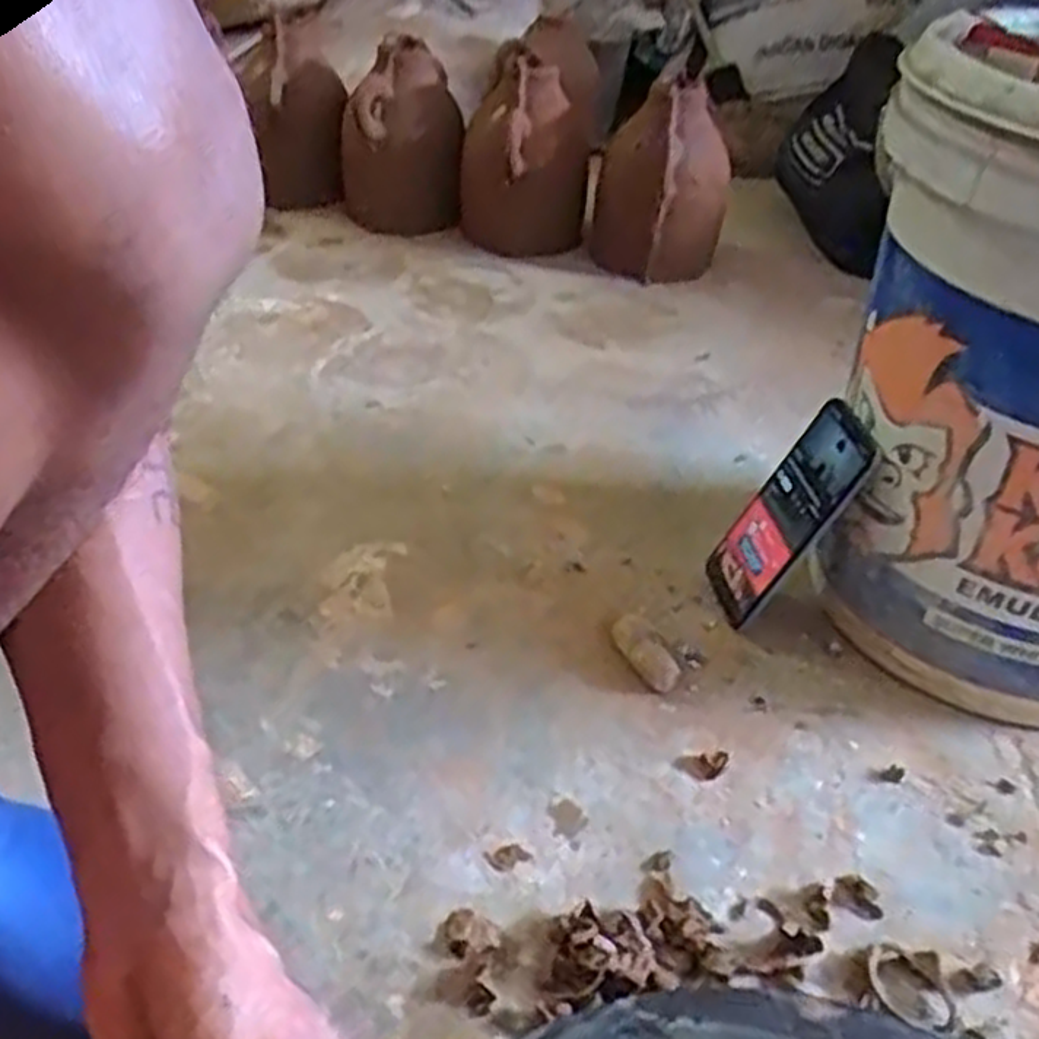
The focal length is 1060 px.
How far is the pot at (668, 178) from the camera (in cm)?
121.9
